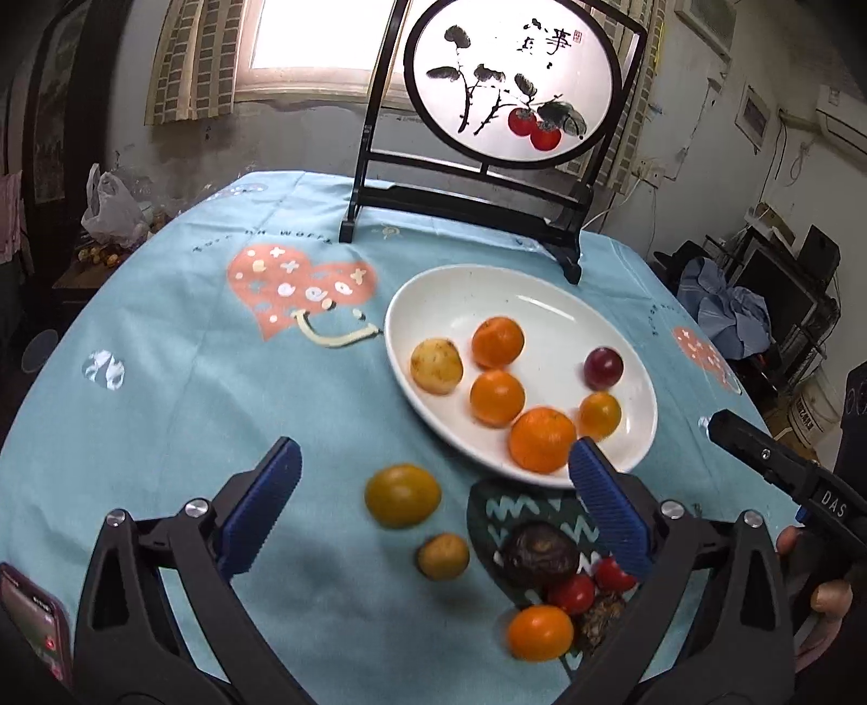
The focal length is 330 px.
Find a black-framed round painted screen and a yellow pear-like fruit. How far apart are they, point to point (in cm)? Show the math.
Black-framed round painted screen: at (512, 91), depth ~ 34.9 cm
Yellow pear-like fruit: at (435, 365), depth ~ 22.7 cm
Offset across the image ~ 37.3 cm
Depth offset = 34.9 - 22.7 = 12.2 cm
Straight-line distance = sqrt(offset across the image**2 + depth offset**2) = sqrt(37.3**2 + 12.2**2) = 39.2 cm
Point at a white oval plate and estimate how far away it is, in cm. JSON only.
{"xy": [543, 292], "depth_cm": 36.8}
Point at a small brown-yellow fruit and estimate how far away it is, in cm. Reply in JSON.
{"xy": [441, 555], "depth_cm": 14.8}
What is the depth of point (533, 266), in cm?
48.0
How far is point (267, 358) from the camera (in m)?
0.232
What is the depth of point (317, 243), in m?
0.369
